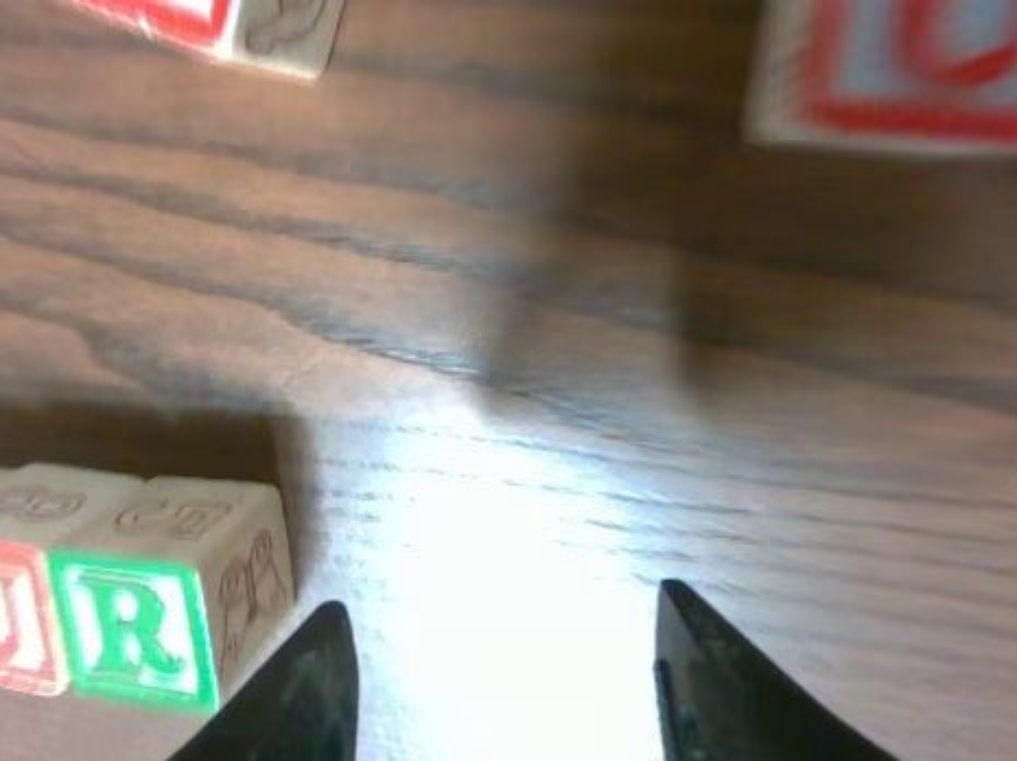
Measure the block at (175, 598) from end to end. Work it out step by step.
True size: about 4.4 cm
Endpoints: (158, 480), (191, 710)
Size in the image = sqrt((191 - 158)^2 + (710 - 480)^2) = 232 px
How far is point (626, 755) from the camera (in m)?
0.145
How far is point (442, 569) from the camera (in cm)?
14.0
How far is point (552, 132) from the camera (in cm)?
11.2
